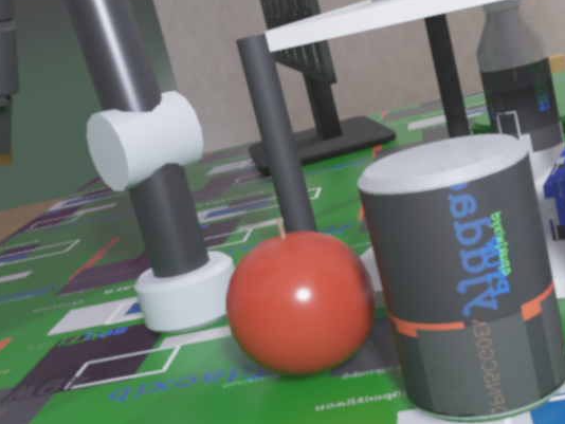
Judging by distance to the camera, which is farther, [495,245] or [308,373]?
[308,373]

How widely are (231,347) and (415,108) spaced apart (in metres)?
0.795

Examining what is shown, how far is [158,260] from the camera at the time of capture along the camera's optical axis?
603 millimetres

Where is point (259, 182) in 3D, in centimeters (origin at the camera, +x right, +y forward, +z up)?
(-2.6, 103.9, 3.4)

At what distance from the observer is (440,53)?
2.612ft

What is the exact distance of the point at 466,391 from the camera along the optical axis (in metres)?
0.381

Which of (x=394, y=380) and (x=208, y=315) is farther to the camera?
(x=208, y=315)

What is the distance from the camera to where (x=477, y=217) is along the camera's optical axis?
36.2 cm

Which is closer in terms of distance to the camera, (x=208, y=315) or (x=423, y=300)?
(x=423, y=300)

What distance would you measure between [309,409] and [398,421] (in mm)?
52

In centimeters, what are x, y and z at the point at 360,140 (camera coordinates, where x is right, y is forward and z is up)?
(9.2, 108.3, 8.5)

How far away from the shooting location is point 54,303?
0.751 m

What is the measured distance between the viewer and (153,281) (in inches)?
23.77

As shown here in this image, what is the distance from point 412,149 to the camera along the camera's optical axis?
0.421m

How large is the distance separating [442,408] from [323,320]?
0.080m

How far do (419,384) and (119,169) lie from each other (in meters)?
0.266

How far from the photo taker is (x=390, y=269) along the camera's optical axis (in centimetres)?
38.6
